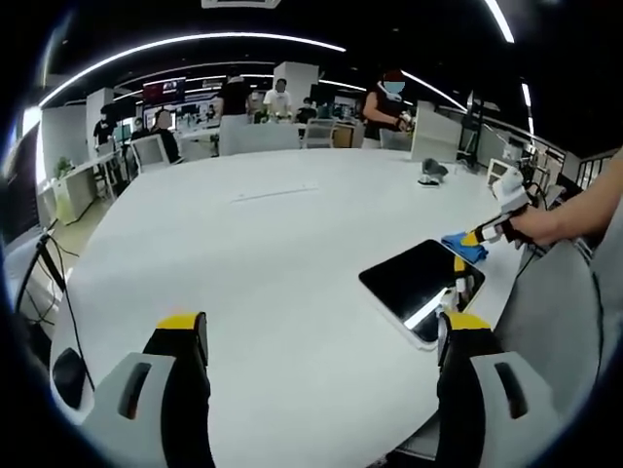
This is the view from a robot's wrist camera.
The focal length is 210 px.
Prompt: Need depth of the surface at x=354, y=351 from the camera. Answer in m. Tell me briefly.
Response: About 0.219 metres from the camera.

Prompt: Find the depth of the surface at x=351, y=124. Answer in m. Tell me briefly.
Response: Around 4.293 metres.

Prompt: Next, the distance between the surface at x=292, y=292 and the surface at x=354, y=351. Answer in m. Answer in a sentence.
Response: My estimate is 0.126 metres.

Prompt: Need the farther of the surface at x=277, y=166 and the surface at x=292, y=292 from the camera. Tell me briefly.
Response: The surface at x=277, y=166, by depth.

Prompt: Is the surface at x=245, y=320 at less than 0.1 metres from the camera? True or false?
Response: False.

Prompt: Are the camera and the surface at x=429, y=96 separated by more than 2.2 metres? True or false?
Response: True.

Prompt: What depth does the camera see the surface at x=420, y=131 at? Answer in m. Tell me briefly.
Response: Around 1.130 metres.

